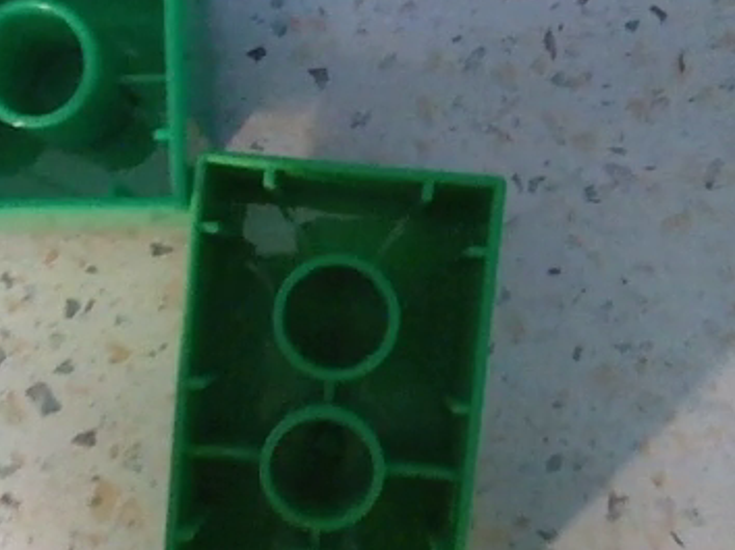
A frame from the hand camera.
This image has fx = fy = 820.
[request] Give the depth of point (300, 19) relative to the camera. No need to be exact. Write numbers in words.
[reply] Eleven centimetres.
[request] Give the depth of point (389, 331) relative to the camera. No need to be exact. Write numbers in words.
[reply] Eight centimetres.
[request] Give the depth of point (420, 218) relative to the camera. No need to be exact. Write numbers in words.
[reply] Ten centimetres.
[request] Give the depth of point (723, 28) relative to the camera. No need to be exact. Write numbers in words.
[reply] Eleven centimetres.
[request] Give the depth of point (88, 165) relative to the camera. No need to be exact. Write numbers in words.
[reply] Ten centimetres.
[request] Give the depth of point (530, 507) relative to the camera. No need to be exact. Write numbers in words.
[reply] Eleven centimetres.
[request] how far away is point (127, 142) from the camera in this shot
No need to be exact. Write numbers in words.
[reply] Ten centimetres.
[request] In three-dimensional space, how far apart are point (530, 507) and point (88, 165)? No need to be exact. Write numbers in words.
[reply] Seven centimetres.
